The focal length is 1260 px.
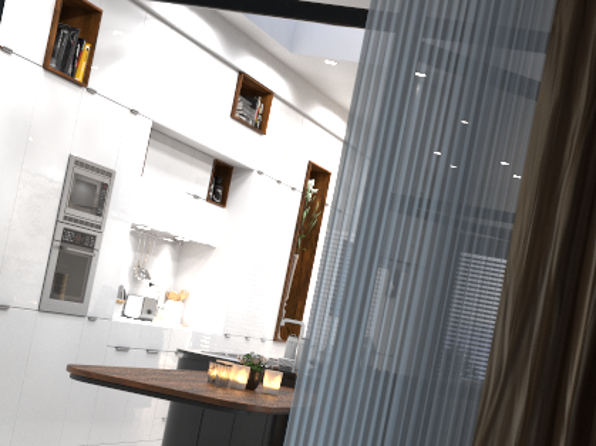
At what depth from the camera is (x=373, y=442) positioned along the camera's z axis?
10.9 ft

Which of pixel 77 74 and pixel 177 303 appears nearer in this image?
pixel 77 74

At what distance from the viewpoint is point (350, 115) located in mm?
3462

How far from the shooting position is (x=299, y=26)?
34.6 ft

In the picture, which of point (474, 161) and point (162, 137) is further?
point (162, 137)

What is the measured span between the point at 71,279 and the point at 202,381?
207cm

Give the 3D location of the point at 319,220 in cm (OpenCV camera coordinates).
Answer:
(22, -2, 1270)

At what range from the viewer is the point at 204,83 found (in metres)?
9.80

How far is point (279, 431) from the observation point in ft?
25.0

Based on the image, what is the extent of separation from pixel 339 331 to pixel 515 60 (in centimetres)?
86

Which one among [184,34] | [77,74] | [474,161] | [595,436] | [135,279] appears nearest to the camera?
[595,436]

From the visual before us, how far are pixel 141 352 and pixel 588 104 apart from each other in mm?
6764

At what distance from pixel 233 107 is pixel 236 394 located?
14.7 ft

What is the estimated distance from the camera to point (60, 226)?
8.17 m

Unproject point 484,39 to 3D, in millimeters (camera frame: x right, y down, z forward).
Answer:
(494, -489, 3347)

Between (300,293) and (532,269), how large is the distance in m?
9.60

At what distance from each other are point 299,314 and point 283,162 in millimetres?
1815

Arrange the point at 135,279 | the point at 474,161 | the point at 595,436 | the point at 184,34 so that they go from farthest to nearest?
1. the point at 135,279
2. the point at 184,34
3. the point at 474,161
4. the point at 595,436

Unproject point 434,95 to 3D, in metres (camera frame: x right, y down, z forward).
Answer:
(0.37, -0.34, 3.40)

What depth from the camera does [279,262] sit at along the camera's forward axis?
1187 centimetres

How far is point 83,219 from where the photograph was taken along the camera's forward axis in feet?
27.6

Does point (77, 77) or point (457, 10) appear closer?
point (457, 10)

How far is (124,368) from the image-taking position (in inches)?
259
